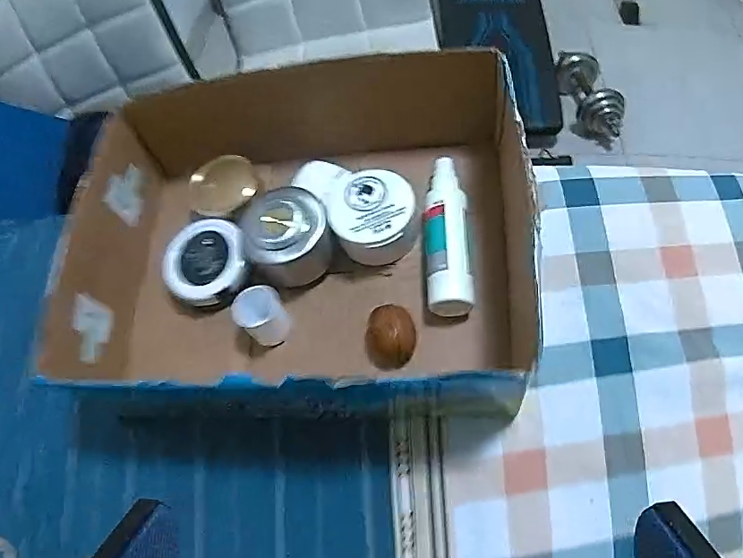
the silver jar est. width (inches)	2.5
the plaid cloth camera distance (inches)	14.4
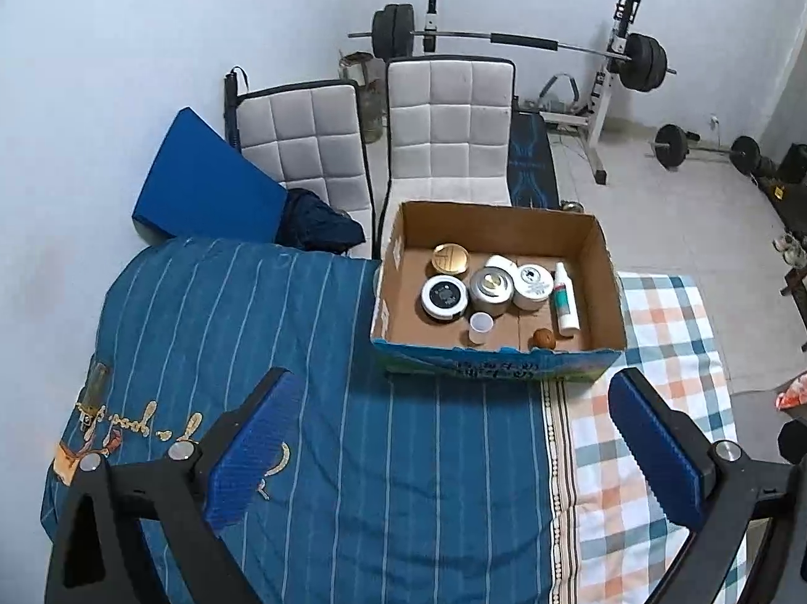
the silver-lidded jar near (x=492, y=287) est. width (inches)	2.6
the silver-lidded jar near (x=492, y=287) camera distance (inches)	22.0
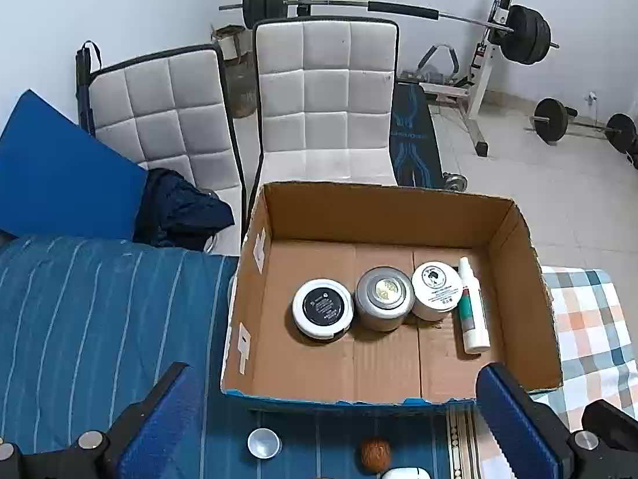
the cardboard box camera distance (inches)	18.5
